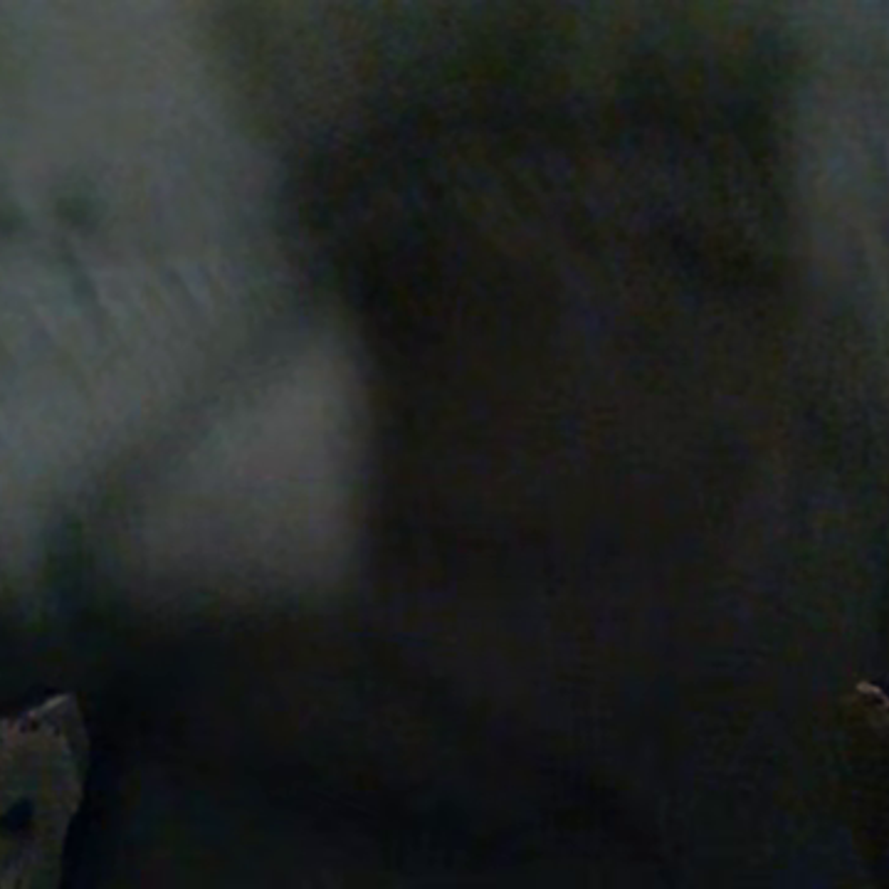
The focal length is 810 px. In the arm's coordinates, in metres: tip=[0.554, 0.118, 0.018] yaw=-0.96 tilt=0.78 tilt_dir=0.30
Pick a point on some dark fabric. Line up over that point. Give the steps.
Dark fabric: pixel (218, 398)
Where the gripper would land: (407, 718)
Error right in the picture ≈ -0.031 m
Error up in the picture ≈ 0.047 m
Picture right, in the arm's axes = (cos(yaw), sin(yaw)) = (cos(-0.96), sin(-0.96)) = (0.574, -0.819)
Picture up, in the arm's axes = (-sin(yaw), cos(yaw)) = (0.819, 0.574)
Move = error right × picture right + error up × picture up = -0.031 × (0.574, -0.819) + 0.047 × (0.819, 0.574) = (0.021, 0.052) m
Goal = tip + move = (0.554, 0.118) + (0.021, 0.052) = (0.575, 0.170) m
Length of the move = √(0.021² + 0.052²) = 0.056 m
Lined up to begin with (within 0.02 m)? 0.056 ≥ 0.02, so no
